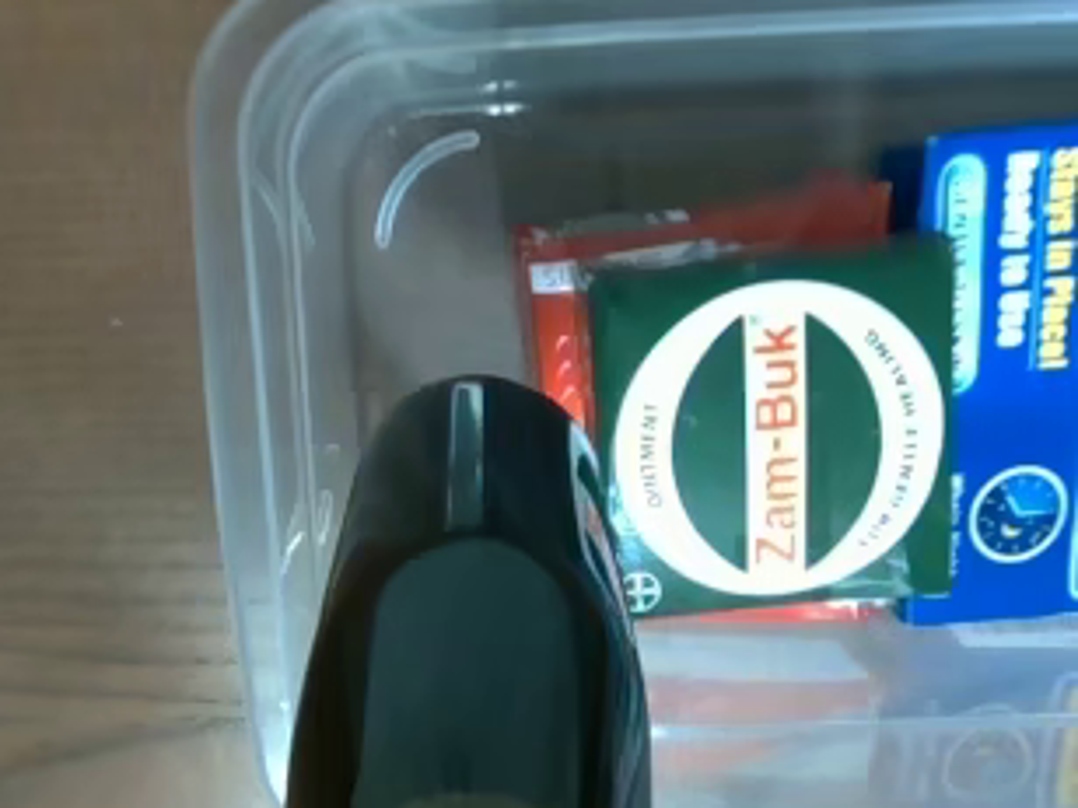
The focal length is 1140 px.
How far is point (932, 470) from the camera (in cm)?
19.0
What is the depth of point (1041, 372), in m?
0.219
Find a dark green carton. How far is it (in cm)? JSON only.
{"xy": [764, 358], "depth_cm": 18.5}
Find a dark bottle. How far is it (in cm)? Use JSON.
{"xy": [470, 778], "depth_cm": 8.9}
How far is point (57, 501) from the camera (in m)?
0.266
